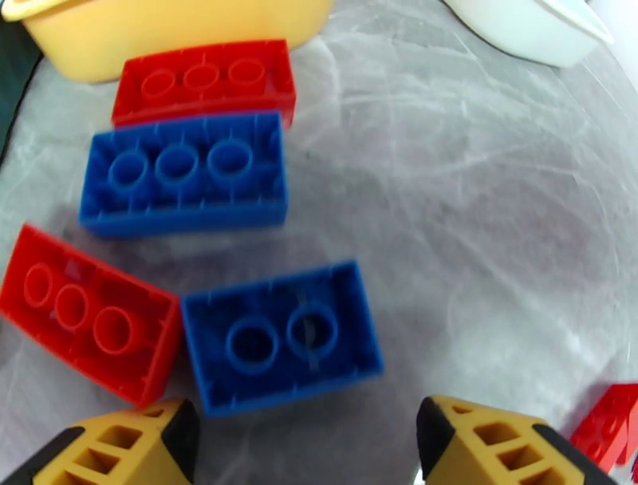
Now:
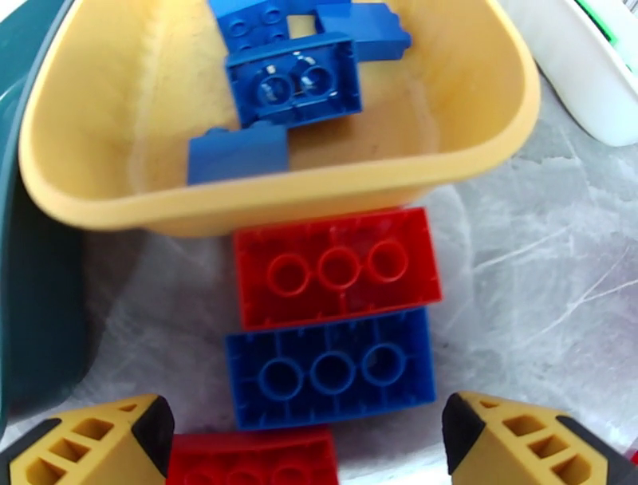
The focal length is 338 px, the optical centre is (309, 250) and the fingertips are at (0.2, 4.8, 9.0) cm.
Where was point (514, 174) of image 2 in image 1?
[393, 48]
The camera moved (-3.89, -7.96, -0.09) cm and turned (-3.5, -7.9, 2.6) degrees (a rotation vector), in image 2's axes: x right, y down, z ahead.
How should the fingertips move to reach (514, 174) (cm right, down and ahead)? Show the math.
Match in image 1: (393, 48)
Lens distortion: too large to triangulate
Estimated depth: about 13.3 cm
Right of the camera: about 9.7 cm
Down from the camera: about -3.6 cm
From the fingertips = (right, down, depth) - fingertips = (9.7, -3.6, 13.3) - (0.2, 4.8, 9.0) = (9.5, -8.4, 4.3) cm
Between the fingers? no
